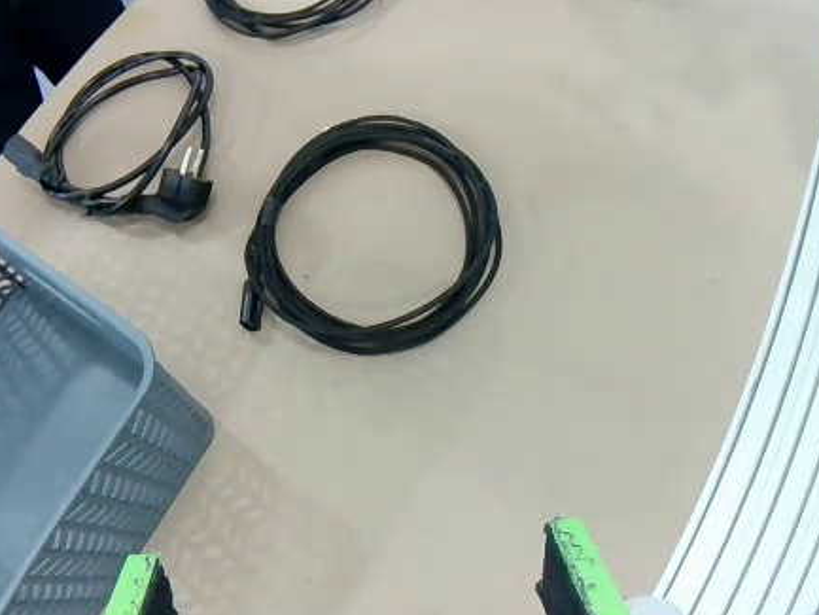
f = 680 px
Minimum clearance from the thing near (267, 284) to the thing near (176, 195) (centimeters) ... 3.7
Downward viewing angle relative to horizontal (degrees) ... 68
